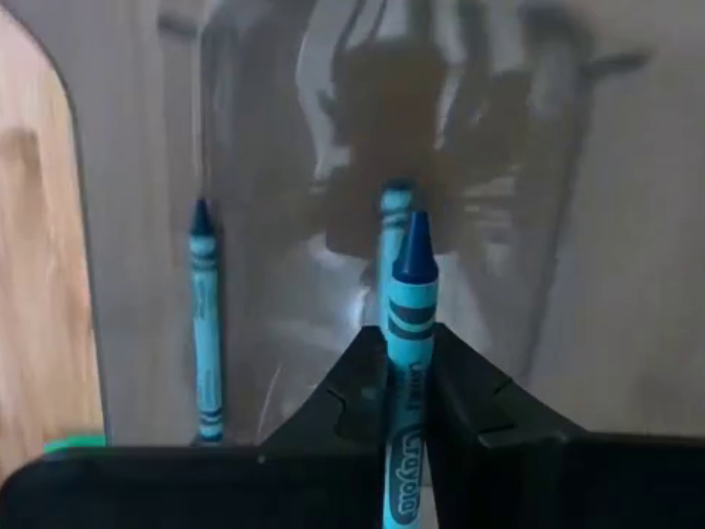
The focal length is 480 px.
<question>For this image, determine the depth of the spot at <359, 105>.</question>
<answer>That's 14.8 centimeters.</answer>
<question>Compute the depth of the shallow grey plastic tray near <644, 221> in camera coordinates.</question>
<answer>Its depth is about 15.5 centimeters.</answer>
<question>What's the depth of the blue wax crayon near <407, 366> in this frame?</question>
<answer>It's 8.2 centimeters away.</answer>
